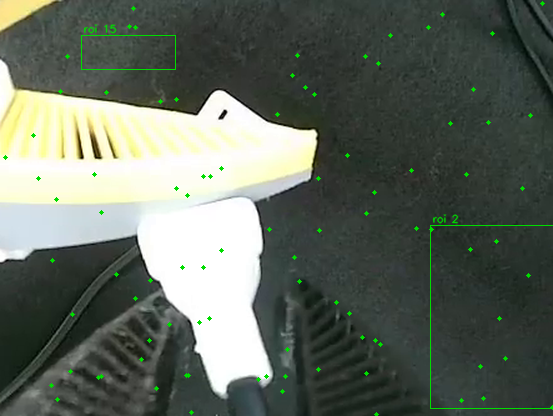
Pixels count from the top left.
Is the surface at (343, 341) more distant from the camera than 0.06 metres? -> Yep
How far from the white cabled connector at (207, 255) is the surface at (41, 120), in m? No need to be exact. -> A string stretched from the surface at (41, 120) to the white cabled connector at (207, 255) would measure 0.04 metres.
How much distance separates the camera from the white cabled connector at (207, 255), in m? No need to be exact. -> Along the camera's viewing axis, the white cabled connector at (207, 255) is 0.11 metres out.
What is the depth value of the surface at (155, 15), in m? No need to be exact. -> Looking through the camera, the surface at (155, 15) is about 0.25 metres away.
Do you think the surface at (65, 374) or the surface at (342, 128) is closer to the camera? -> Of the surface at (65, 374) and the surface at (342, 128), the one in front from the camera's view is the surface at (65, 374).
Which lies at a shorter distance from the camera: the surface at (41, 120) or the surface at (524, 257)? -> Of the surface at (41, 120) and the surface at (524, 257), nearest the camera position is the surface at (41, 120).
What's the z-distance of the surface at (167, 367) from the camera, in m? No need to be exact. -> Relative to the camera, the surface at (167, 367) sits at a depth of 0.11 metres.
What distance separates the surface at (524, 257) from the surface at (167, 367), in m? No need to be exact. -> Measured in 3D, the distance from the surface at (524, 257) to the surface at (167, 367) is 0.22 metres.
